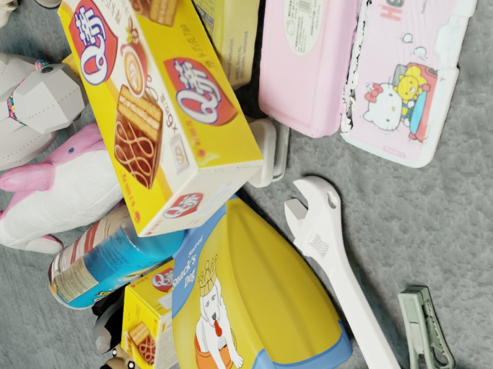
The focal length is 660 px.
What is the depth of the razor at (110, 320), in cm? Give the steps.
Edge pixels: (109, 294), (105, 353)
True size parallel to the image plane ≈ 7.3 cm
Apparent size = sqrt((109 - 105)^2 + (353 - 294)^2) = 59 px
Depth = focal length * true size / apparent size = 660 * 7.3 / 59 = 81.7 cm
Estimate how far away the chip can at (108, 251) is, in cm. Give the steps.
Edge pixels: (66, 306), (184, 230)
True size parallel to the image plane ≈ 16.0 cm
Apparent size = sqrt((184 - 66)^2 + (306 - 230)^2) = 140 px
Depth = focal length * true size / apparent size = 660 * 16.0 / 140 = 75.4 cm
